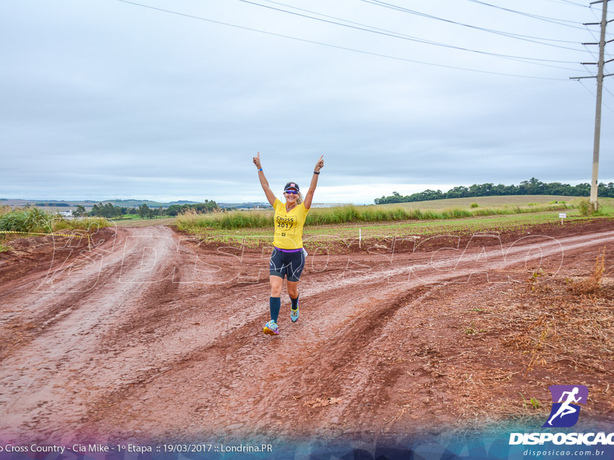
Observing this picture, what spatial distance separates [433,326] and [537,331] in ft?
4.32

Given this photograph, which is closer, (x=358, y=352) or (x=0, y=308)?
(x=358, y=352)

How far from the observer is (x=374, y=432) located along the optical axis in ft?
10.4

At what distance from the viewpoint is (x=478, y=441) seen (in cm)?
301

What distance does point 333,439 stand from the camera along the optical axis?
308 centimetres

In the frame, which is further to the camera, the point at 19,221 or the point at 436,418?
the point at 19,221

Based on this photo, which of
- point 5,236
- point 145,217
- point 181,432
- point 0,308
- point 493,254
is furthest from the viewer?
point 145,217

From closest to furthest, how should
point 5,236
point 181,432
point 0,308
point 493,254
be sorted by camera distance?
point 181,432, point 0,308, point 493,254, point 5,236

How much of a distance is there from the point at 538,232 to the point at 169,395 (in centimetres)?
2041

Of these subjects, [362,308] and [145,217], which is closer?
[362,308]

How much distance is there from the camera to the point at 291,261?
5.70m

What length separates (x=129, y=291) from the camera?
8.10m

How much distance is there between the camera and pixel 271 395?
380 centimetres

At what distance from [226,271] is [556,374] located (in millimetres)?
8274

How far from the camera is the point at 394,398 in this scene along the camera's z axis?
143 inches

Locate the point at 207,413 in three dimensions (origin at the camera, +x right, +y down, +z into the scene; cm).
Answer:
(-94, 173, 347)

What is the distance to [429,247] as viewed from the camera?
14856 mm

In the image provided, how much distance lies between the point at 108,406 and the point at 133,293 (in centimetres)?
480

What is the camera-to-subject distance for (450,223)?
2700 cm

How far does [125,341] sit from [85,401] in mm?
1624

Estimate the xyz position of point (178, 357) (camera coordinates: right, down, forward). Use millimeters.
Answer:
(-1636, 1626, 4682)

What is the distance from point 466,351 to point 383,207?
30.2m

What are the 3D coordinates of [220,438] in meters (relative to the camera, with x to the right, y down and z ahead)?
(-0.73, 1.76, 3.11)
